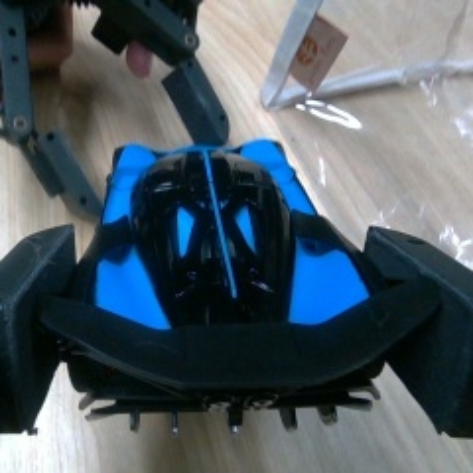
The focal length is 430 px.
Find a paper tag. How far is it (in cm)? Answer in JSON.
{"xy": [324, 38], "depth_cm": 18.4}
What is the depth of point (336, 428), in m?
0.139
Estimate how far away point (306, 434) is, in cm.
13.8
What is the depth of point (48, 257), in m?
0.083
